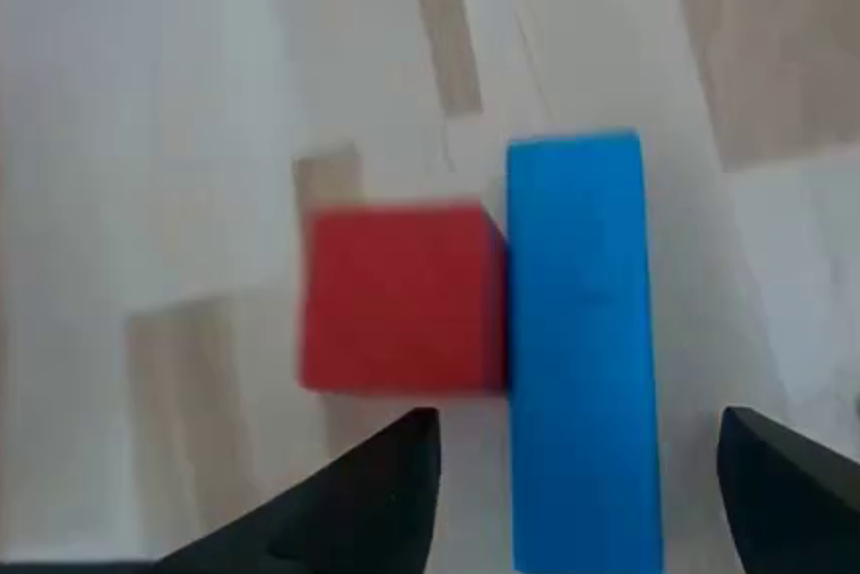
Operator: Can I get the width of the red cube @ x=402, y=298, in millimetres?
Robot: It's about 32 millimetres across.
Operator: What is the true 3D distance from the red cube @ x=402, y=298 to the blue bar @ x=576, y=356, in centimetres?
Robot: Just about 3.0 centimetres.
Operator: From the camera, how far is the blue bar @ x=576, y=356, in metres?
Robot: Somewhere near 0.108 metres.
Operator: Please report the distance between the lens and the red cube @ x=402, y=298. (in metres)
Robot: Approximately 0.100 metres.
